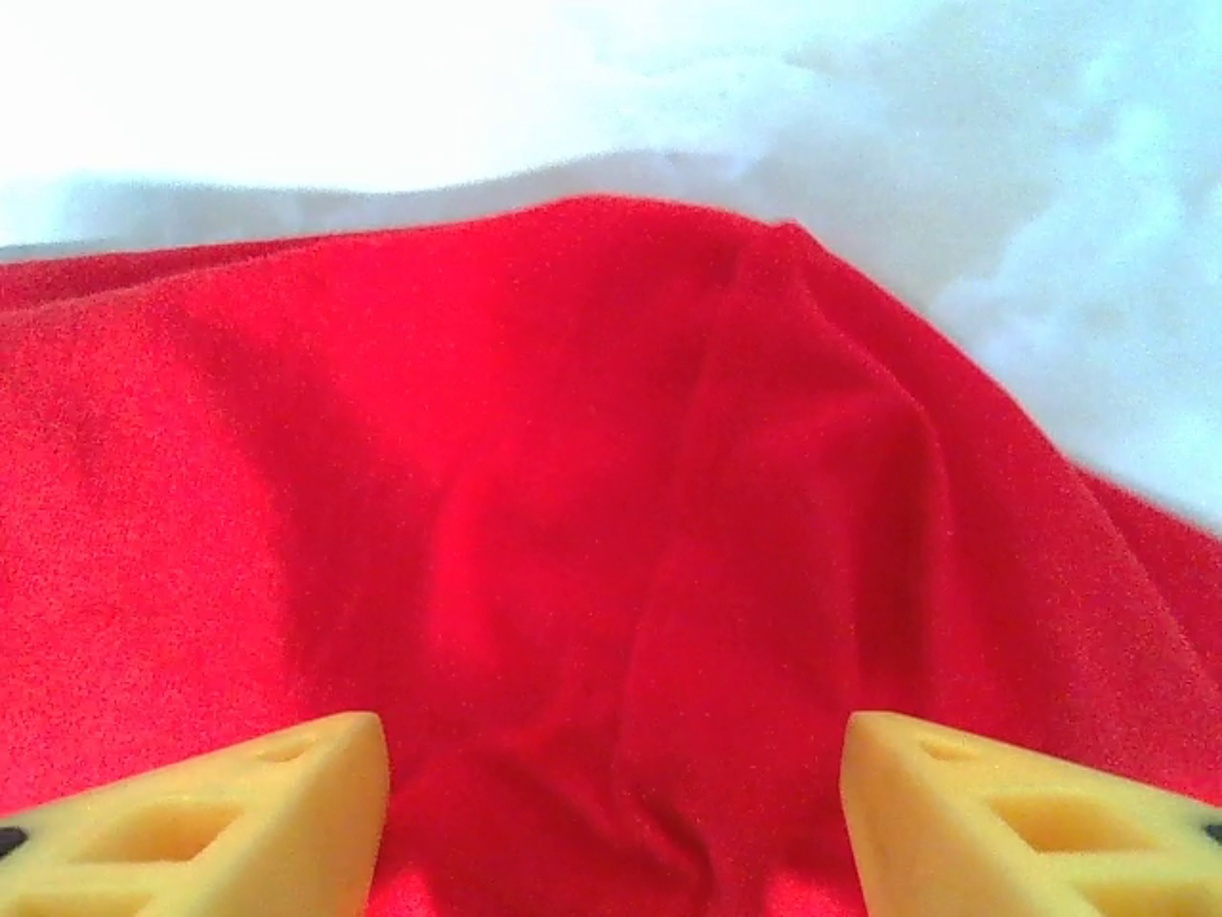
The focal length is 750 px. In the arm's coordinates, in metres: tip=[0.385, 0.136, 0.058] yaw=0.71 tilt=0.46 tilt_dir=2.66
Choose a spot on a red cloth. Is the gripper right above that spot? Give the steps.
Red cloth: at (573, 533)
Going straight down, the gripper lands at: (654, 665)
Gap right in the picture ≈ -0.015 m
Gap up in the picture ≈ 0.022 m
Picture right, in the arm's axes = (cos(yaw), sin(yaw)) = (cos(0.71), sin(0.71)) = (0.758, 0.652)
Picture up, in the arm's axes = (-sin(yaw), cos(yaw)) = (-0.652, 0.758)
Move = gap right × picture right + gap up × picture up = -0.015 × (0.758, 0.652) + 0.022 × (-0.652, 0.758) = (-0.026, 0.007) m
Goal = tip + move = (0.385, 0.136) + (-0.026, 0.007) = (0.359, 0.143) m
Length of the move = √((-0.026)² + 0.007²) = 0.027 m
Lined up (within 0.02 m)? 0.027 ≥ 0.02, so no
